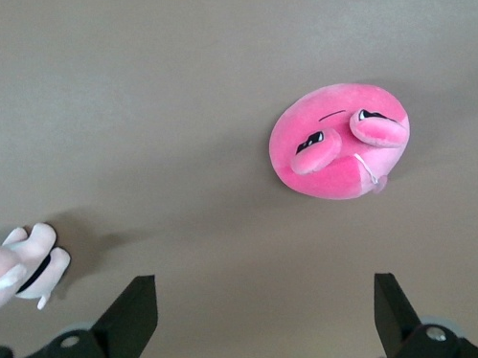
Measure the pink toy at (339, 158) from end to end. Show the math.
Real span ≈ 14.8 cm
Endpoints: (339, 84), (339, 198)
Apparent span = 198 - 84 = 114 px
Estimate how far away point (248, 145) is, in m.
0.590
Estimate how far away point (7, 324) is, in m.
0.698
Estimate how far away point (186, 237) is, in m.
0.631
